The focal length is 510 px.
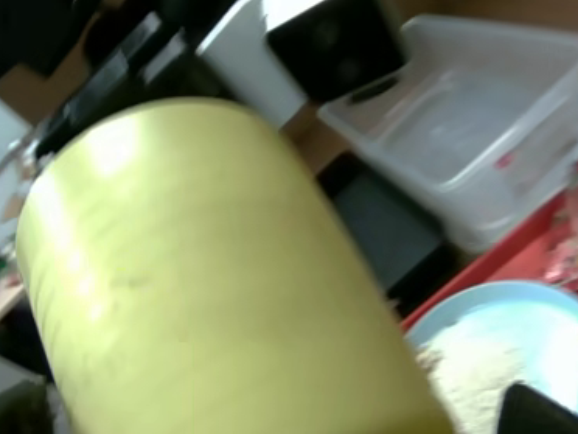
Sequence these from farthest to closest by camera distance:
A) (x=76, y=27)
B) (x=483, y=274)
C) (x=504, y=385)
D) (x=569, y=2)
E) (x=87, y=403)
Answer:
(x=569, y=2)
(x=483, y=274)
(x=504, y=385)
(x=76, y=27)
(x=87, y=403)

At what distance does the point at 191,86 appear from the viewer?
6.72 inches

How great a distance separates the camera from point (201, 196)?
8.8 cm

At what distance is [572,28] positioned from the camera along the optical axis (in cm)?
62.0

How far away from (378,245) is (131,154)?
524 millimetres

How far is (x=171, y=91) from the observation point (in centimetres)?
16.9

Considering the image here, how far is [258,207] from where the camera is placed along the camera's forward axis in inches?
3.51

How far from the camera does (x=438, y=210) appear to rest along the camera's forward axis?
0.508 metres

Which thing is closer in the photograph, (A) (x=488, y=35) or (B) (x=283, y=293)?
(B) (x=283, y=293)

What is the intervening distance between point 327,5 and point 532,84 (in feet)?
1.562

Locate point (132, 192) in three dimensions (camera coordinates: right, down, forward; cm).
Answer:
(-2.8, -0.4, 8.9)

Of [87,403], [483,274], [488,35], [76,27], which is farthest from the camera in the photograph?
[488,35]

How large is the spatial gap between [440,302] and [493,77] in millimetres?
315

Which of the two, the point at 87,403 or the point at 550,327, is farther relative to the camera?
the point at 550,327

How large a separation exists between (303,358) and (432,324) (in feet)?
1.390

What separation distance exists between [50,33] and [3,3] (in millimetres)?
21

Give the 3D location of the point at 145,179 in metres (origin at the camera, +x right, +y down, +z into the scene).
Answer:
(-0.026, -0.007, 0.090)

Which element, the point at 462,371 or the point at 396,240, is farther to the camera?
the point at 396,240

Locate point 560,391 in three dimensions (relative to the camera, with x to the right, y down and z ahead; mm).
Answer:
(196, 126, 368)

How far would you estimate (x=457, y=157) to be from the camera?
23.90 inches

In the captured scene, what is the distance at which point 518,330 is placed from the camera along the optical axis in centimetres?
41.7

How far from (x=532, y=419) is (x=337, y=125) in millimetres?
607

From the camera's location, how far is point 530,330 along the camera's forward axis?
0.410 m
